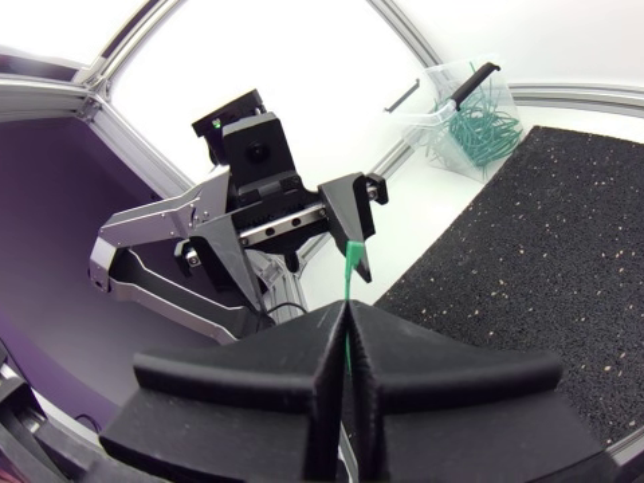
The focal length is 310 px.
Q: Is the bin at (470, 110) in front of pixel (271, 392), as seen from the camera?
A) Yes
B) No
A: B) No
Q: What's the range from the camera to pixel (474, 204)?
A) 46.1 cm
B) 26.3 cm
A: A) 46.1 cm
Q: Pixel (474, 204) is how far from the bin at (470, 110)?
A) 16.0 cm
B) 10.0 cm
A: A) 16.0 cm
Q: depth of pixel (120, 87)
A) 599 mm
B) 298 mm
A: A) 599 mm
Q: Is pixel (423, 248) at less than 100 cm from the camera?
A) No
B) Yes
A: B) Yes
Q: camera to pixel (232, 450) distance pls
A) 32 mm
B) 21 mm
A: A) 32 mm
